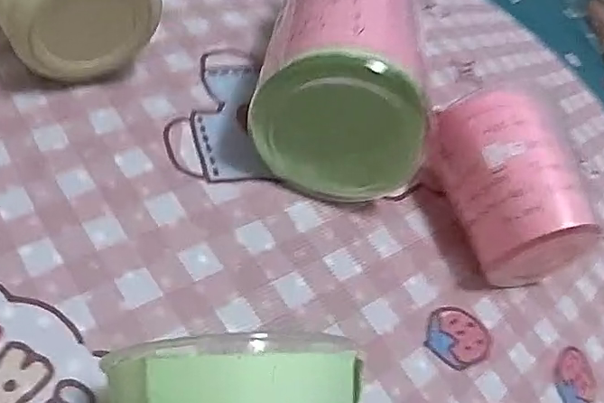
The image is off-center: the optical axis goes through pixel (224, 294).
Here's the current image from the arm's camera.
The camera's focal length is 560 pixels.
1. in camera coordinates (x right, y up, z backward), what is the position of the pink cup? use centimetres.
10.5, 4.3, -19.3
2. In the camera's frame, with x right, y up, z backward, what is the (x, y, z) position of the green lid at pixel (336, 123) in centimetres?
3.7, 5.2, -18.8
